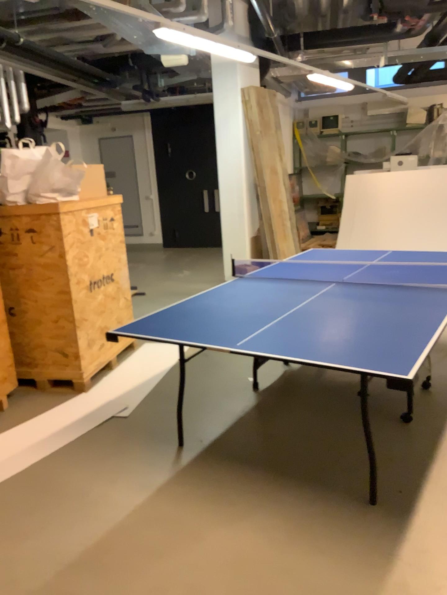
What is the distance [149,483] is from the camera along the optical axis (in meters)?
2.51

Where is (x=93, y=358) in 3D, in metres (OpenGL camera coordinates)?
(-1.00, -0.52, -3.87)

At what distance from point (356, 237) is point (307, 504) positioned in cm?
324

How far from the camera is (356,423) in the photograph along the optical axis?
2.97 m

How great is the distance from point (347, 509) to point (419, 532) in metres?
0.31

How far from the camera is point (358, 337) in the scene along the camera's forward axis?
222 cm

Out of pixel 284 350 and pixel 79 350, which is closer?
pixel 284 350

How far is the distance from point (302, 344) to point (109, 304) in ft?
7.51

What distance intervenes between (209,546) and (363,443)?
3.33 feet

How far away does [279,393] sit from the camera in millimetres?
3455

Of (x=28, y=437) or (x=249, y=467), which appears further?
(x=28, y=437)

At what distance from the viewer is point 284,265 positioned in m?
3.71

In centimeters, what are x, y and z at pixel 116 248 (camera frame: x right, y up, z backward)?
(-89, 36, -419)

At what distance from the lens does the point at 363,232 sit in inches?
196

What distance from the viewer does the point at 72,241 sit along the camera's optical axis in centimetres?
355

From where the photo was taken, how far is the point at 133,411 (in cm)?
332

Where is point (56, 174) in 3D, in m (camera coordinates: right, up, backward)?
(-1.13, 0.79, -3.39)

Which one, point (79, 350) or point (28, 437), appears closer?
point (28, 437)

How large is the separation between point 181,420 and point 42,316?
4.35 ft

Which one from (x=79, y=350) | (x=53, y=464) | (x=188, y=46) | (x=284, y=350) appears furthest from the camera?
(x=188, y=46)

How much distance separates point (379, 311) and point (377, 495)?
2.90 feet

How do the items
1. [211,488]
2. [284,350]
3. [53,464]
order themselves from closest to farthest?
[284,350], [211,488], [53,464]

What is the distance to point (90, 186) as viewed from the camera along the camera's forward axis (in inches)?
155
